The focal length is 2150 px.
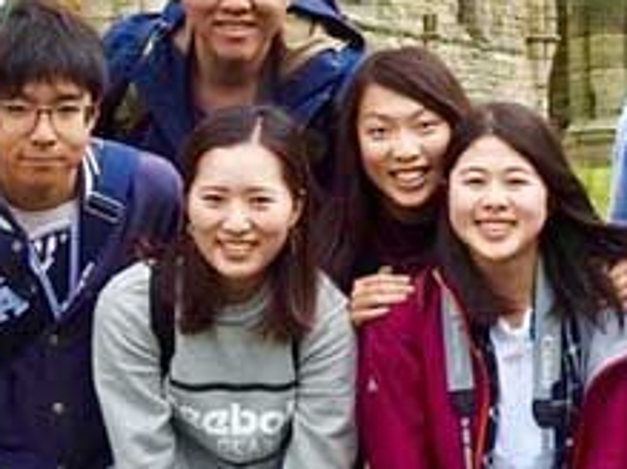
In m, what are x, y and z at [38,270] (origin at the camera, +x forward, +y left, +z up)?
(4.28, 0.53, -0.07)

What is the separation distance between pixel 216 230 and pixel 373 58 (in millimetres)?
515

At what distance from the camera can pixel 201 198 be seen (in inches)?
161

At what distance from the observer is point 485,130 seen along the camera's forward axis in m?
4.14

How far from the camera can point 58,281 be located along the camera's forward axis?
4.30 m

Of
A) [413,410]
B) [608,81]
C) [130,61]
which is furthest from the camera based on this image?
[608,81]

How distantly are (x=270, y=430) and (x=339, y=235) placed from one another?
1.38 feet

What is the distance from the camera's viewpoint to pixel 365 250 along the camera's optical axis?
435 centimetres

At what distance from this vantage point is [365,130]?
428 cm

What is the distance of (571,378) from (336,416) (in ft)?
1.49

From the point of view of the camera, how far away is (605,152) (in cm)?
1679

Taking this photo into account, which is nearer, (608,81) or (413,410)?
(413,410)

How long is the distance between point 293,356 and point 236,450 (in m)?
0.21

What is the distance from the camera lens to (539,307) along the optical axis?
4.14 m

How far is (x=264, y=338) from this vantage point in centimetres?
413

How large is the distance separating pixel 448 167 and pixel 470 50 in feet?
85.0

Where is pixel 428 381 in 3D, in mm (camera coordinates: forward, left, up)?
(4053, -215, -276)

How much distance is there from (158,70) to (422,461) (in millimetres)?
1209

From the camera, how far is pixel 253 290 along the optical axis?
414 cm

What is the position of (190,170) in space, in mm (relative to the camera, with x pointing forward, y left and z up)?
(4197, 236, 125)

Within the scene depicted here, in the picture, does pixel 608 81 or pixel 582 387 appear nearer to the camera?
pixel 582 387

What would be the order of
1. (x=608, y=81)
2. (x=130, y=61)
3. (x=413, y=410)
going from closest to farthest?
(x=413, y=410)
(x=130, y=61)
(x=608, y=81)
